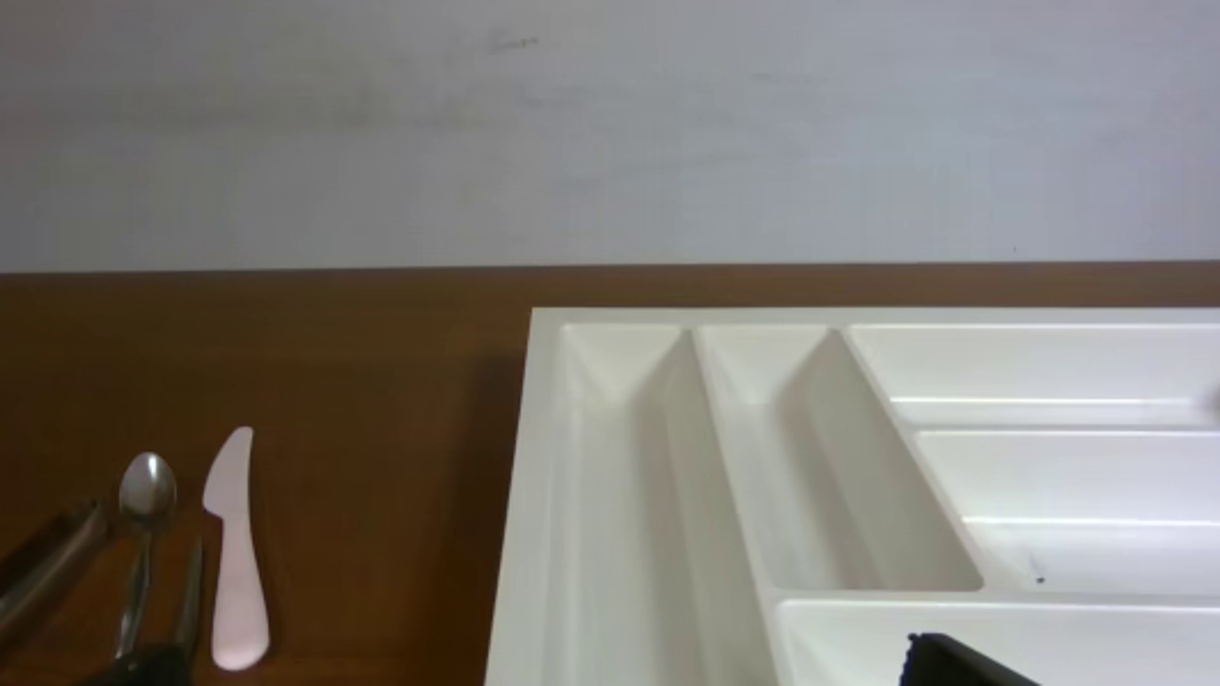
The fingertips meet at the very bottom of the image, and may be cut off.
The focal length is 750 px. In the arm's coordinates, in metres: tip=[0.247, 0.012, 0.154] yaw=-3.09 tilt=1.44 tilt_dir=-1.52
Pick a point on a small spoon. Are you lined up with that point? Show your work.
Small spoon: at (145, 496)
Spot straight below the gripper: below the picture
Offset right in the picture ~ -0.205 m
Offset up in the picture ~ 0.224 m
Picture right, in the arm's axes = (cos(yaw), sin(yaw)) = (cos(-3.09), sin(-3.09)) = (-0.999, -0.052)
Picture up, in the arm's axes = (-sin(yaw), cos(yaw)) = (0.052, -0.999)
Move = offset right * picture right + offset up * picture up = -0.205 * (-0.999, -0.052) + 0.224 * (0.052, -0.999) = (0.216, -0.213) m
New position = tip + move = (0.247, 0.012) + (0.216, -0.213) = (0.463, -0.201) m
Length of the move = sqrt(0.216**2 + (-0.213)**2) = 0.303 m
Lined up (within 0.02 m)? 0.303 >= 0.02, so no
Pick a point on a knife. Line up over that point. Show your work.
Knife: at (230, 551)
Spot straight below the gripper: below the picture
Offset right in the picture ~ -0.150 m
Offset up in the picture ~ 0.188 m
Picture right, in the arm's axes = (cos(yaw), sin(yaw)) = (cos(-3.09), sin(-3.09)) = (-0.999, -0.052)
Picture up, in the arm's axes = (-sin(yaw), cos(yaw)) = (0.052, -0.999)
Move = offset right * picture right + offset up * picture up = -0.150 * (-0.999, -0.052) + 0.188 * (0.052, -0.999) = (0.160, -0.180) m
New position = tip + move = (0.247, 0.012) + (0.160, -0.180) = (0.407, -0.168) m
Length of the move = sqrt(0.160**2 + (-0.180)**2) = 0.241 m
Already lined up (within 0.02 m)? 0.241 >= 0.02, so no
